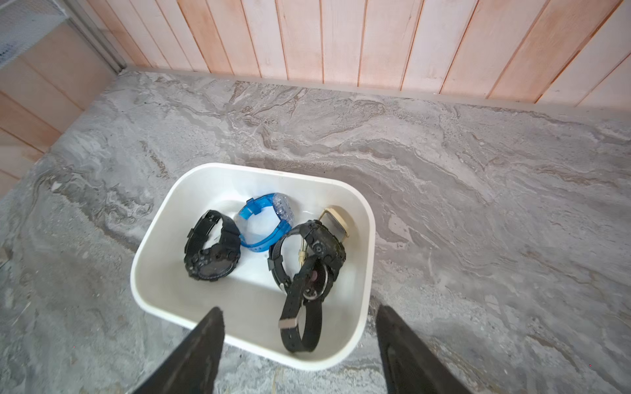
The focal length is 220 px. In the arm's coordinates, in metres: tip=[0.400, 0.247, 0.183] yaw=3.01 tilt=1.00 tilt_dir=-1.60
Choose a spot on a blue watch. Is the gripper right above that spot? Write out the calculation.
Blue watch: pixel (274, 200)
Where the gripper would land: (328, 327)
Error right in the picture ~ -0.058 m
Error up in the picture ~ 0.128 m
Picture right, in the arm's axes = (cos(yaw), sin(yaw)) = (cos(3.01), sin(3.01)) = (-0.991, 0.131)
Picture up, in the arm's axes = (-sin(yaw), cos(yaw)) = (-0.131, -0.991)
Move = error right * picture right + error up * picture up = -0.058 * (-0.991, 0.131) + 0.128 * (-0.131, -0.991) = (0.041, -0.134) m
Target = tip + move = (0.400, 0.247) + (0.041, -0.134) = (0.441, 0.113) m
Distance to move = sqrt(0.041**2 + (-0.134)**2) = 0.140 m
Lined up (within 0.02 m)? 0.140 >= 0.02, so no
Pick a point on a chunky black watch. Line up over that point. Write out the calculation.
Chunky black watch: pixel (211, 263)
Where the gripper would land: (328, 327)
Error right in the picture ~ -0.122 m
Error up in the picture ~ 0.056 m
Picture right, in the arm's axes = (cos(yaw), sin(yaw)) = (cos(3.01), sin(3.01)) = (-0.991, 0.131)
Picture up, in the arm's axes = (-sin(yaw), cos(yaw)) = (-0.131, -0.991)
Move = error right * picture right + error up * picture up = -0.122 * (-0.991, 0.131) + 0.056 * (-0.131, -0.991) = (0.114, -0.071) m
Target = tip + move = (0.400, 0.247) + (0.114, -0.071) = (0.514, 0.176) m
Distance to move = sqrt(0.114**2 + (-0.071)**2) = 0.134 m
Already lined up (within 0.02 m)? 0.134 >= 0.02, so no
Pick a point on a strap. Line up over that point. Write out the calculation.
Strap: pixel (296, 343)
Where the gripper would land: (328, 327)
Error right in the picture ~ -0.025 m
Error up in the picture ~ -0.012 m
Picture right, in the arm's axes = (cos(yaw), sin(yaw)) = (cos(3.01), sin(3.01)) = (-0.991, 0.131)
Picture up, in the arm's axes = (-sin(yaw), cos(yaw)) = (-0.131, -0.991)
Move = error right * picture right + error up * picture up = -0.025 * (-0.991, 0.131) + (-0.012) * (-0.131, -0.991) = (0.026, 0.009) m
Target = tip + move = (0.400, 0.247) + (0.026, 0.009) = (0.426, 0.256) m
Distance to move = sqrt(0.026**2 + 0.009**2) = 0.028 m
Already lined up (within 0.02 m)? 0.028 >= 0.02, so no
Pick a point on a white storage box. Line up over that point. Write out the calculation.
White storage box: pixel (218, 186)
Where the gripper would land: (328, 327)
Error right in the picture ~ -0.143 m
Error up in the picture ~ 0.159 m
Picture right, in the arm's axes = (cos(yaw), sin(yaw)) = (cos(3.01), sin(3.01)) = (-0.991, 0.131)
Picture up, in the arm's axes = (-sin(yaw), cos(yaw)) = (-0.131, -0.991)
Move = error right * picture right + error up * picture up = -0.143 * (-0.991, 0.131) + 0.159 * (-0.131, -0.991) = (0.121, -0.176) m
Target = tip + move = (0.400, 0.247) + (0.121, -0.176) = (0.521, 0.071) m
Distance to move = sqrt(0.121**2 + (-0.176)**2) = 0.214 m
Already lined up (within 0.02 m)? 0.214 >= 0.02, so no
